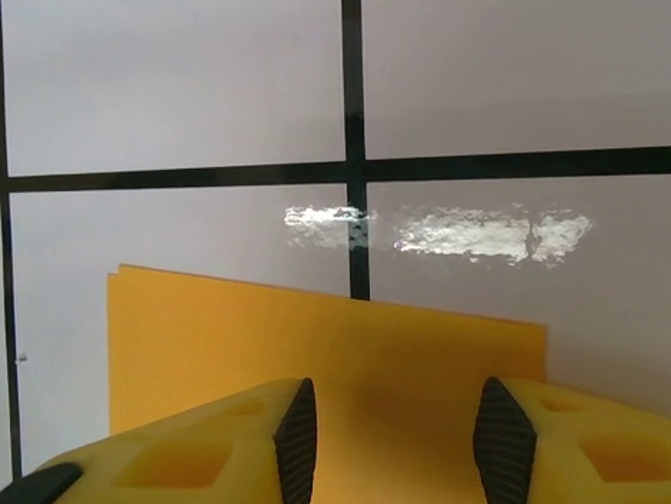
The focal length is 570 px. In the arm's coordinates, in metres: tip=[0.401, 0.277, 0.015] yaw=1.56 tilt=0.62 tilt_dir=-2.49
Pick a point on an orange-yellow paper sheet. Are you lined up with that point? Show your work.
Orange-yellow paper sheet: at (397, 370)
Going straight down, the gripper lands at: (414, 397)
Error right in the picture ≈ -0.003 m
Error up in the picture ≈ 0.005 m
Picture right, in the arm's axes = (cos(yaw), sin(yaw)) = (cos(1.56), sin(1.56)) = (0.011, 1.000)
Picture up, in the arm's axes = (-sin(yaw), cos(yaw)) = (-1.000, 0.011)
Move = error right × picture right + error up × picture up = -0.003 × (0.011, 1.000) + 0.005 × (-1.000, 0.011) = (-0.005, -0.003) m
New position = tip + move = (0.401, 0.277) + (-0.005, -0.003) = (0.396, 0.274) m
Distance to move = √((-0.005)² + (-0.003)²) = 0.006 m
Lined up (within 0.02 m)? 0.006 < 0.02, so yes
